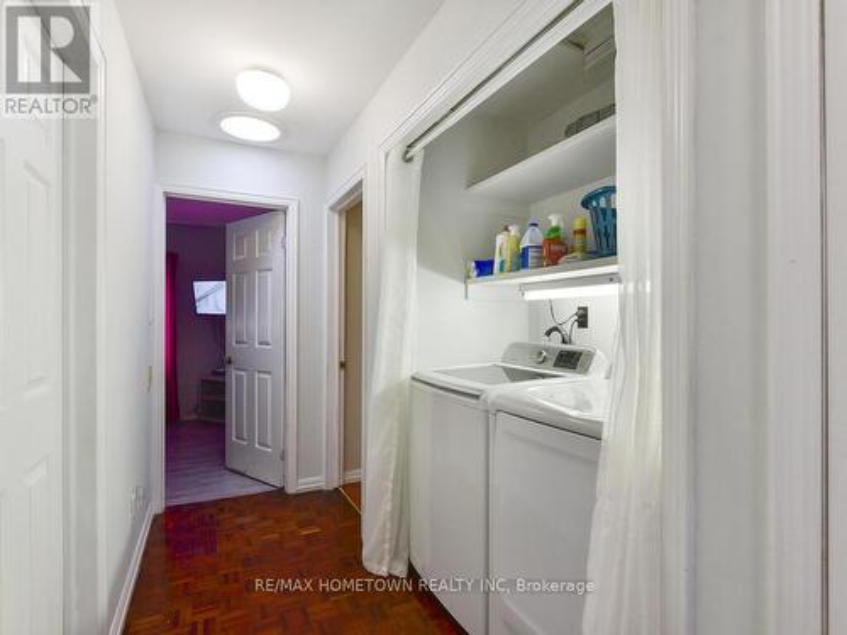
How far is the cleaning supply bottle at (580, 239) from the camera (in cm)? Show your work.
Opposite edges: (579, 216), (580, 256)
Real span ≈ 15.3 cm
Apparent span = √((580 − 579)² + (256 − 216)²) = 40 px
Focal length ≈ 410 px
Distance = focal length × real span / apparent span = 410 × 15.3 / 40 = 156.8 cm
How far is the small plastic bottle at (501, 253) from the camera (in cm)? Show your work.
Opposite edges: (504, 226), (502, 273)
Real span ≈ 22.0 cm
Apparent span = √((504 − 502)² + (273 − 226)²) = 47 px
Distance = focal length × real span / apparent span = 410 × 22.0 / 47 = 191.9 cm
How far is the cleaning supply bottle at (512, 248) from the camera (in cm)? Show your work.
Opposite edges: (514, 224), (511, 271)
Real span ≈ 22.2 cm
Apparent span = √((514 − 511)² + (271 − 224)²) = 47 px
Distance = focal length × real span / apparent span = 410 × 22.2 / 47 = 193.7 cm
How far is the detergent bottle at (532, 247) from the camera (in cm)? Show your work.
Opposite edges: (532, 220), (530, 268)
Real span ≈ 20.9 cm
Apparent span = √((532 − 530)² + (268 − 220)²) = 48 px
Distance = focal length × real span / apparent span = 410 × 20.9 / 48 = 178.5 cm
